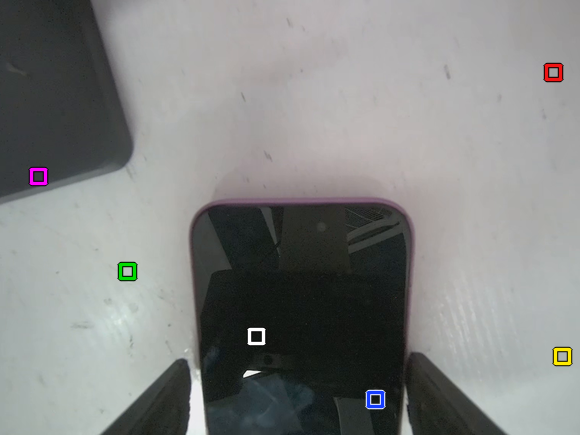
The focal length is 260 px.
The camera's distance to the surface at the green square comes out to 9.5 cm.
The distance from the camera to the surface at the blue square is 8.7 cm.
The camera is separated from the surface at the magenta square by 8.7 cm.
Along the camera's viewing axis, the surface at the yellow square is 8.8 cm out.
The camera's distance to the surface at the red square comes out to 8.0 cm.
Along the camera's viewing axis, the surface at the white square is 8.8 cm out.
